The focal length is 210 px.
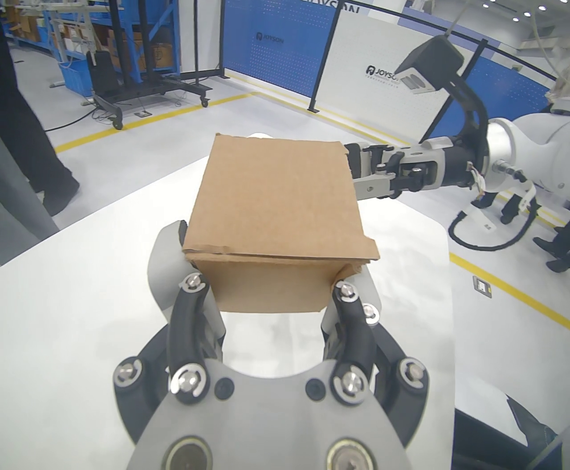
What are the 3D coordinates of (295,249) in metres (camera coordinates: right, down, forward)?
(0.009, 0.004, 0.088)

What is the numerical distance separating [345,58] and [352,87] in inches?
12.33

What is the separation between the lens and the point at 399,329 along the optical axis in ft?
1.049

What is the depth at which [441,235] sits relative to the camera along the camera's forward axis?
515 mm

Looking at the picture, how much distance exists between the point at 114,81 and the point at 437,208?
2992 millimetres

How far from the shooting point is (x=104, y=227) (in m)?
0.317

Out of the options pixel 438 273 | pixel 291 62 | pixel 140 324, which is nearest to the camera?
pixel 140 324

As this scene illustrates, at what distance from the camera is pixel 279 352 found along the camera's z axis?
0.853 ft

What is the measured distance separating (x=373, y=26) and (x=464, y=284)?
2.618m

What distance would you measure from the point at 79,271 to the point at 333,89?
3.191 m

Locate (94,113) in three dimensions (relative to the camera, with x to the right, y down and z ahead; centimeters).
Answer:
(-154.9, -108.9, 173.7)

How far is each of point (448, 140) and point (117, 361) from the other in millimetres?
427

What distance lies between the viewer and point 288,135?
2.179m

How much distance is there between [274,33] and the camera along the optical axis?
8.193 ft

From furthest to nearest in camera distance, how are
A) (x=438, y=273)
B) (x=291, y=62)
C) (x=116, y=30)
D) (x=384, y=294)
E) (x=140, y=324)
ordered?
(x=291, y=62) → (x=116, y=30) → (x=438, y=273) → (x=384, y=294) → (x=140, y=324)

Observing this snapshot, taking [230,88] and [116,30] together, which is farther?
[230,88]

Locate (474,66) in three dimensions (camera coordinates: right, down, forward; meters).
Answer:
(1.916, -1.636, 1.789)

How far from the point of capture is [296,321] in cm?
29.1

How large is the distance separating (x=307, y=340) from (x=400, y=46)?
3.025 metres

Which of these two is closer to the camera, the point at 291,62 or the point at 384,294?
the point at 384,294

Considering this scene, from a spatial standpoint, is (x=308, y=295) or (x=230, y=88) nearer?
(x=308, y=295)

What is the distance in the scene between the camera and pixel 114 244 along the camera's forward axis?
30.2 centimetres

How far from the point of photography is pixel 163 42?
224.0 cm
